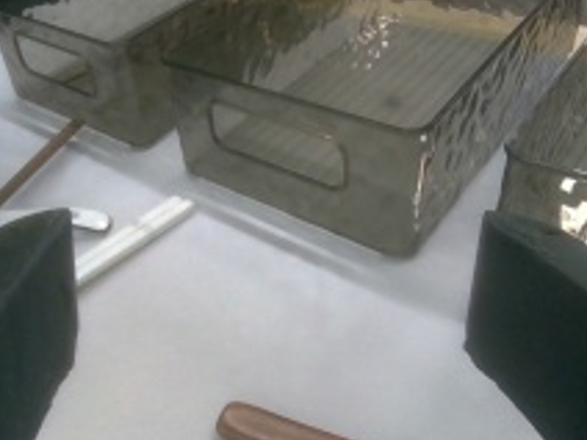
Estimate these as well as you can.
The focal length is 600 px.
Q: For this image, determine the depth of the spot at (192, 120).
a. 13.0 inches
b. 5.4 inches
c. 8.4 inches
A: a
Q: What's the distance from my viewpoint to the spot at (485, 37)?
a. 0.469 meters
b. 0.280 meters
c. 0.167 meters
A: a
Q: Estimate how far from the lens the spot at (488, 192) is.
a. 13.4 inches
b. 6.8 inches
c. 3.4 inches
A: a
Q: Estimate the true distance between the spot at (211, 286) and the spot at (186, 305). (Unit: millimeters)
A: 16 millimeters
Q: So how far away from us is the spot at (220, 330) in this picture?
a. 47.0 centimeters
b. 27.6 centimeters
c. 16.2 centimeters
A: b
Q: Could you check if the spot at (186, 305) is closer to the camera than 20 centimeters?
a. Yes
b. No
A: b
